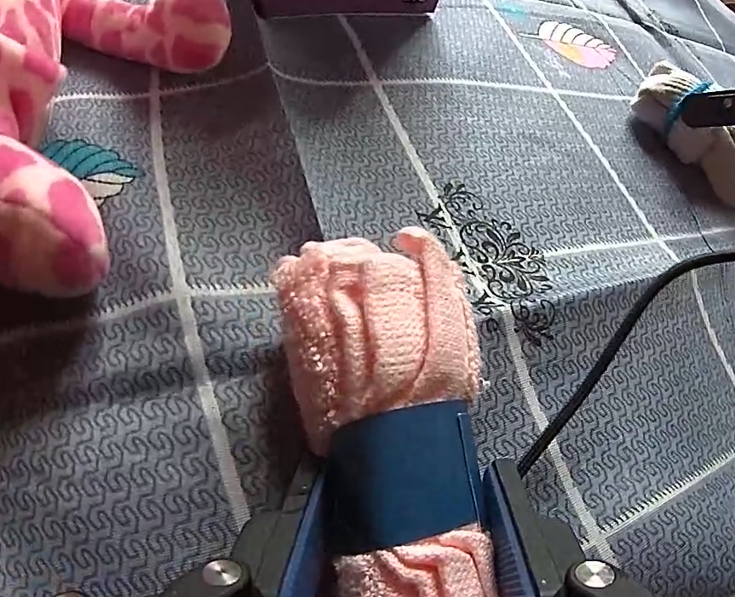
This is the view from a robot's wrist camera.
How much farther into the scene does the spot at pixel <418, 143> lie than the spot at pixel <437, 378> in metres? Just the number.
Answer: 0.099
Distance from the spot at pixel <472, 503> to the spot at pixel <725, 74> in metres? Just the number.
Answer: 0.466
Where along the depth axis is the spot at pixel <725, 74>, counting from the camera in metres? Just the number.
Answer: 0.359
